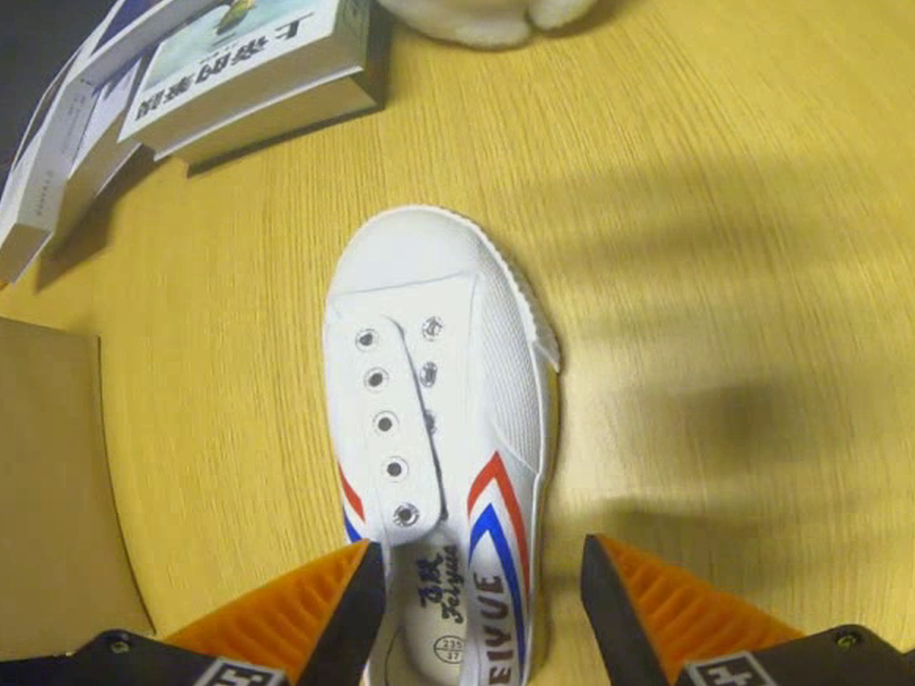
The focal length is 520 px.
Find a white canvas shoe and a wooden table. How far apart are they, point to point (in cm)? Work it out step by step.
White canvas shoe: pixel (437, 450), depth ≈ 17.1 cm
Wooden table: pixel (799, 230), depth ≈ 18.7 cm
Gap in the image plane ≈ 17.8 cm
Depth gap = 18.7 - 17.1 = 1.6 cm
Straight-line distance = √(gap in the image plane² + depth gap²) = √(17.8² + 1.6²) = 17.9 cm
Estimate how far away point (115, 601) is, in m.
0.247
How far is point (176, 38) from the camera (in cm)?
26.1
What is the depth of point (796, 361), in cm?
17.7
